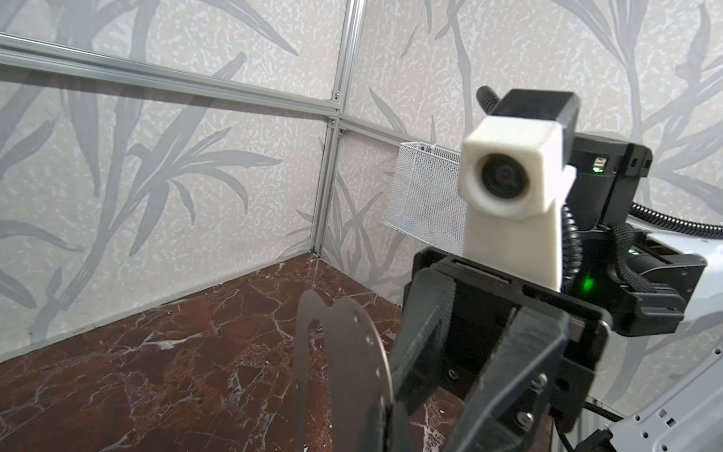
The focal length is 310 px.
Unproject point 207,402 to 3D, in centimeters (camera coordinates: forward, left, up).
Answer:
(47.6, 22.5, -24.5)

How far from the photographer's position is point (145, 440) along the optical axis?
1.368 ft

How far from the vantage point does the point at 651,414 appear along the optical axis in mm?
328

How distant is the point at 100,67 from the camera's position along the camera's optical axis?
0.468m

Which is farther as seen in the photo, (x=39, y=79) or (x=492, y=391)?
(x=39, y=79)

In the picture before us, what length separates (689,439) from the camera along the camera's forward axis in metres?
0.300

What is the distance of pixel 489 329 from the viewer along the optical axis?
0.503 ft

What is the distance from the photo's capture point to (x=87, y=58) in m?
0.451

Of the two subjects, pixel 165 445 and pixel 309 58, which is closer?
pixel 165 445

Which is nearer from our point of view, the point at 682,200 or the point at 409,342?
the point at 409,342

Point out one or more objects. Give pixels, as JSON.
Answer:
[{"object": "grey keyring", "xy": [358, 351]}]

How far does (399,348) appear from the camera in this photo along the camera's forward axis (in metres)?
0.132

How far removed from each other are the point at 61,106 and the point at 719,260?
747mm

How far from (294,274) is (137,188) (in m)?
0.368

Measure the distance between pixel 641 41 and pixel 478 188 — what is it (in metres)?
0.634

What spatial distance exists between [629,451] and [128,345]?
2.364 feet

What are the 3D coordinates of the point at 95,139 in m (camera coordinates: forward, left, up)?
(0.519, 0.396, 0.120)

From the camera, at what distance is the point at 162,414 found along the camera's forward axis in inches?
17.74
